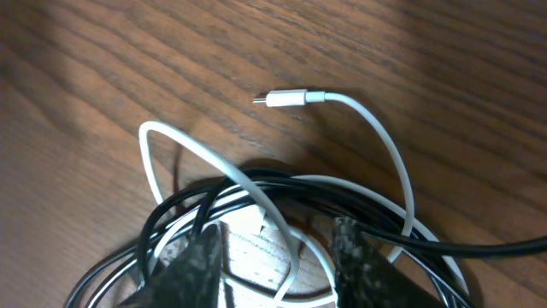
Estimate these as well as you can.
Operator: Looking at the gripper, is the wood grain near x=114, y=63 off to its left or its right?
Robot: It's left for the wood grain near x=114, y=63.
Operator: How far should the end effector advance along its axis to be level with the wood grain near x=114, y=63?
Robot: Roughly 77 millimeters.
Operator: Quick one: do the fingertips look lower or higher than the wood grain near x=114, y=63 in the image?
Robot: The fingertips are lower in the image.
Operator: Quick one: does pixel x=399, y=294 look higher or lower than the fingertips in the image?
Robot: Pixel x=399, y=294 is lower in the image.
